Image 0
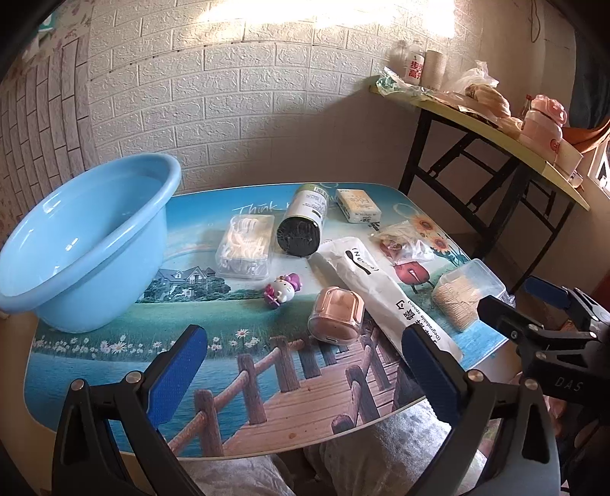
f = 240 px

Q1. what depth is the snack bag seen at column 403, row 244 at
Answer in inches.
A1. About 10.6 inches from the camera.

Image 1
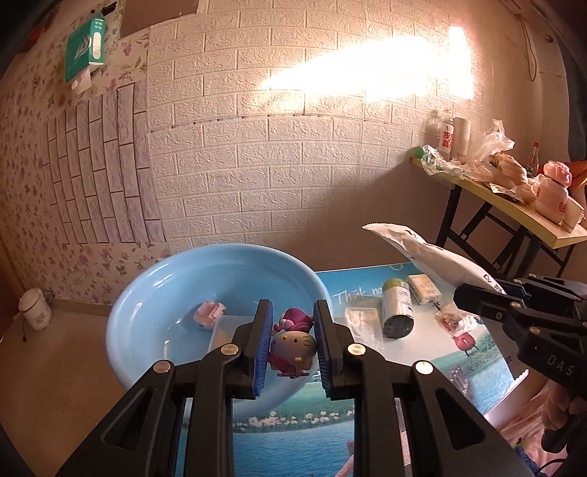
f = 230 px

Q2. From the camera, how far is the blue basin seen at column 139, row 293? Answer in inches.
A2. It's 9.5 inches away.

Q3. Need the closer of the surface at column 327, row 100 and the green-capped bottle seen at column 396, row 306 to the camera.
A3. Closer: the green-capped bottle seen at column 396, row 306

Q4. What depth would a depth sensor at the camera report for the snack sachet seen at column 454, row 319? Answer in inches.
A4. Looks like 11.5 inches.

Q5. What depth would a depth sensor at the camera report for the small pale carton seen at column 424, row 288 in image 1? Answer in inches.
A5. Looks like 13.9 inches.

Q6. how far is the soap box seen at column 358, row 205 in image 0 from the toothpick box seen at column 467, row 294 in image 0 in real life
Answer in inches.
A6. Close to 7.2 inches.

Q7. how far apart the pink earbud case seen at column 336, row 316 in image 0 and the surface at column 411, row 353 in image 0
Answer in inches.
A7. approx 3.1 inches

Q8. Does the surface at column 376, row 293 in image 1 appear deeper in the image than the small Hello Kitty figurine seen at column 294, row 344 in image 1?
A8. yes

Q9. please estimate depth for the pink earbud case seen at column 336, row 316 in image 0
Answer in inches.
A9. Estimated at 6.6 inches.

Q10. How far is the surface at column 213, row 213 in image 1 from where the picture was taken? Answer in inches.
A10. Its depth is about 28.5 inches.

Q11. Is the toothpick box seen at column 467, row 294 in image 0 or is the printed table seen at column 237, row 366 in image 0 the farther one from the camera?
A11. The toothpick box is further away.

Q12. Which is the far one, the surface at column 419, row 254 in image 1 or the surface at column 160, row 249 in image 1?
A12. My answer is the surface at column 160, row 249 in image 1.

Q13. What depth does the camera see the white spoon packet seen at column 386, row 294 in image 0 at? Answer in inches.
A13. 7.8 inches.

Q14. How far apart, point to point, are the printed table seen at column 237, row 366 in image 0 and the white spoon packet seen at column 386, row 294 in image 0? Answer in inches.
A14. 5.4 inches

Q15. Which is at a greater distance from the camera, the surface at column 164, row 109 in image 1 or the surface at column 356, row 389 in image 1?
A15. Farther: the surface at column 164, row 109 in image 1

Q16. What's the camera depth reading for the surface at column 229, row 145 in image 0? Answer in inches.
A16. Approximately 24.7 inches.

